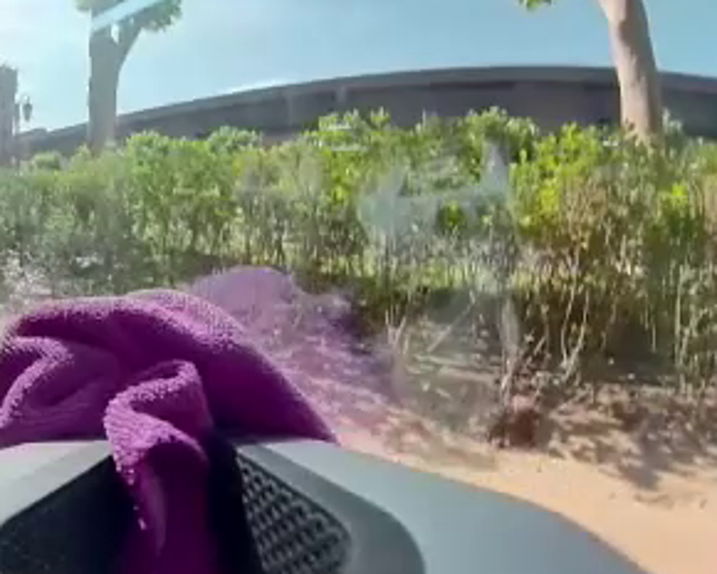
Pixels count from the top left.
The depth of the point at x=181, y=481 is 8.4 cm.
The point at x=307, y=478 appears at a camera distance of 7.8 cm.
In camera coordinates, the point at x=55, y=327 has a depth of 8.3 cm.
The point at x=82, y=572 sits 6.2 cm from the camera.
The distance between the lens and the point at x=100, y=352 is 8.7 cm.
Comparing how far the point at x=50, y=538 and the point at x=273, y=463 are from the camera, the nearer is the point at x=50, y=538.
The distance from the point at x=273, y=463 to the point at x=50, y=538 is 5.1 cm.
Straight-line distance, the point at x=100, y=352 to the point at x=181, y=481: 4.2 cm.
